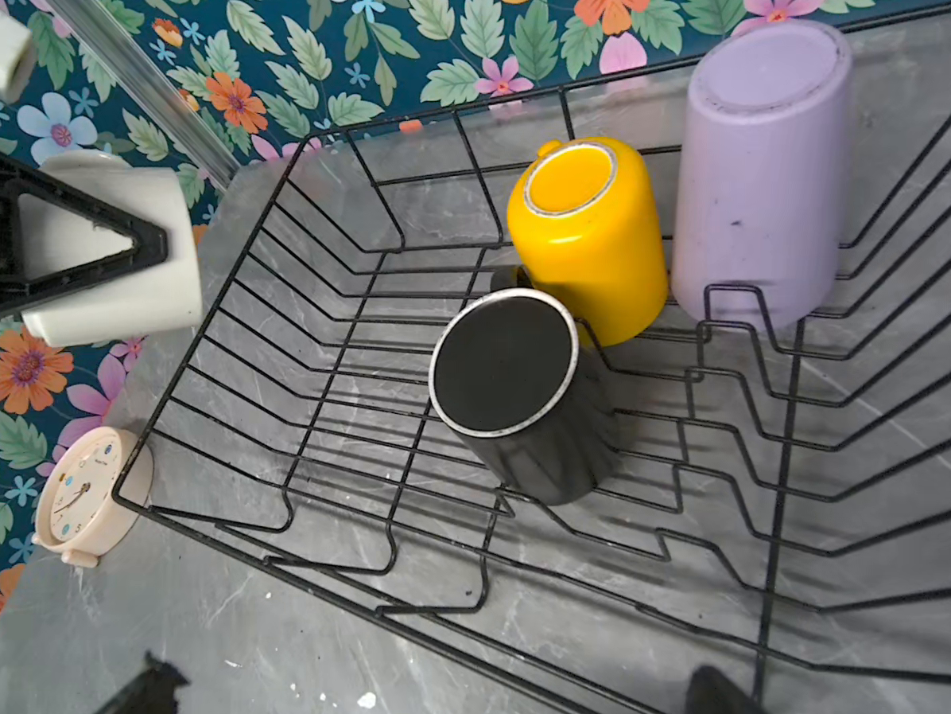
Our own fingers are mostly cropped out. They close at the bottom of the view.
The straight-line distance between the gripper tips and the dish rack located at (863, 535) is 28.3cm.
The lilac tumbler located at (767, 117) sits 24.5cm from the gripper's fingertips.
